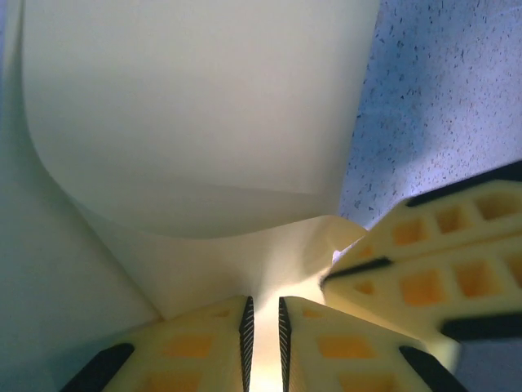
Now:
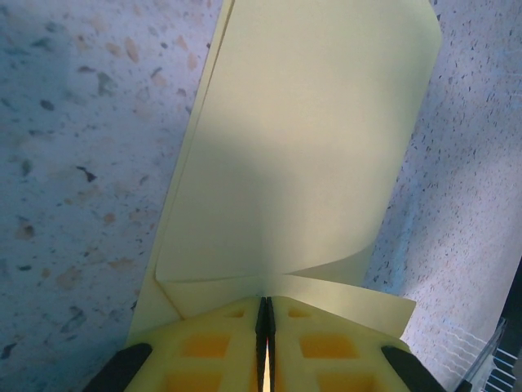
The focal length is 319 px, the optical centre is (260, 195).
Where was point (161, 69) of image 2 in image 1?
out of view
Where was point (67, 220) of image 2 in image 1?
out of view
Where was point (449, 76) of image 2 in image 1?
out of view
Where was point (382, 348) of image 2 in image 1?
on the gripper
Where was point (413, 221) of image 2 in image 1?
[396, 136]
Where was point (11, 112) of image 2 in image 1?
out of view
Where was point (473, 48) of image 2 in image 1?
out of view
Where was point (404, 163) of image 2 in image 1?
[371, 60]
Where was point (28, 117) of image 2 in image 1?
out of view
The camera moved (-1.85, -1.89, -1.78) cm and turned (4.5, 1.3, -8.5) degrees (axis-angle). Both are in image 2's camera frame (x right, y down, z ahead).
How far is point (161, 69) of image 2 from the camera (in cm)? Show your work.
Same point in image 1: out of view, so can't triangulate
Depth ≈ 5.7 cm
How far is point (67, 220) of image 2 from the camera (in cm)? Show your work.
Same point in image 1: out of view, so can't triangulate
Depth ≈ 5.3 cm
